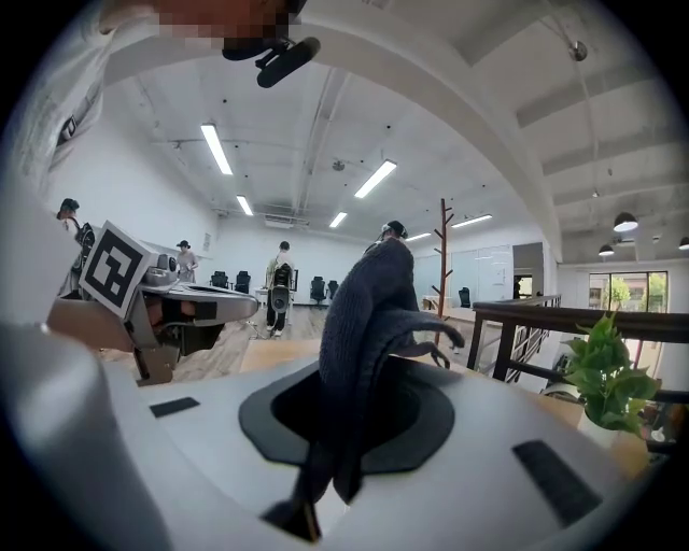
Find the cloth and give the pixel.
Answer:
[371, 318]

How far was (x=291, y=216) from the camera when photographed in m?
4.945

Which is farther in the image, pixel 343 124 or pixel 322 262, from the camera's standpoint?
pixel 322 262

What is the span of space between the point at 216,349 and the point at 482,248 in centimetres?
659.7

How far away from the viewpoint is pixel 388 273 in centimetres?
8.7

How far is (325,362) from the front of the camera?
74 millimetres

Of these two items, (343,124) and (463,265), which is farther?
(463,265)

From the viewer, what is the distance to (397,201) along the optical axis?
465.7cm

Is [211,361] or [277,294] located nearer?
[211,361]

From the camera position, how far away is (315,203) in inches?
193.94

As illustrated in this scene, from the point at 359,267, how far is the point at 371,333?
3.5cm

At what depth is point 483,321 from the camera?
60.2 centimetres

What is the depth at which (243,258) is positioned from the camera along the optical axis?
15.886 feet

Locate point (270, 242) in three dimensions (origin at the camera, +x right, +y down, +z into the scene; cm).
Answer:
(-266.1, -108.4, 518.8)

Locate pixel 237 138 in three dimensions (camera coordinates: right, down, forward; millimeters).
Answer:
(-2031, -2480, 2105)

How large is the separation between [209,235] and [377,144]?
523.8 centimetres

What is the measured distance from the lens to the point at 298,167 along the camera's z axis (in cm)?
309.8

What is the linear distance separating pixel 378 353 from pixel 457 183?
15.950 feet
